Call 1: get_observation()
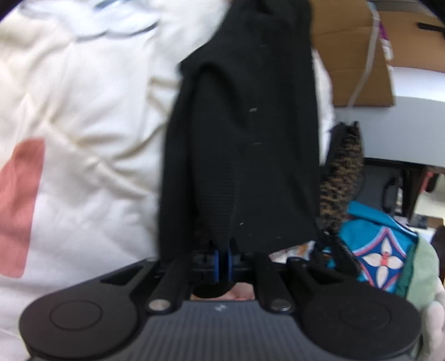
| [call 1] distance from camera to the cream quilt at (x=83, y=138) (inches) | 4 |
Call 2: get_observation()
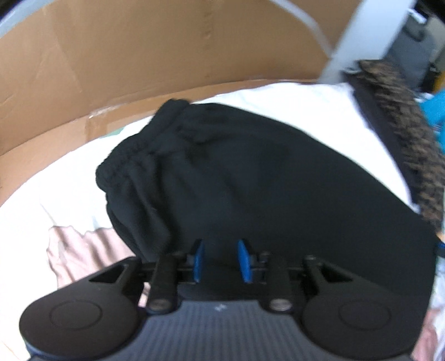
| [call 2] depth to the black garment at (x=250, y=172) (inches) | 7 |
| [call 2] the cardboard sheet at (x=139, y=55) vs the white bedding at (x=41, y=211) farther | cardboard sheet |
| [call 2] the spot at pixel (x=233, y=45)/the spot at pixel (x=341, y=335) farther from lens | spot at pixel (x=233, y=45) |
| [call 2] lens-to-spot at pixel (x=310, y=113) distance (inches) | 10 |
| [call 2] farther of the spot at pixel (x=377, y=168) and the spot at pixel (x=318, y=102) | spot at pixel (x=318, y=102) |
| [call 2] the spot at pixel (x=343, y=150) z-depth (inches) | 9 |
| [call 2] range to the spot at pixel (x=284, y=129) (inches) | 8 |
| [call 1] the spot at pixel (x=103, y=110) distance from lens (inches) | 4 |
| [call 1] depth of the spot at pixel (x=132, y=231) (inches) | 5 |
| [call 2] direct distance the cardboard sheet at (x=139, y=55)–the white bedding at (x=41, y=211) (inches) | 9 |
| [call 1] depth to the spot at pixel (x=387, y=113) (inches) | 15 |
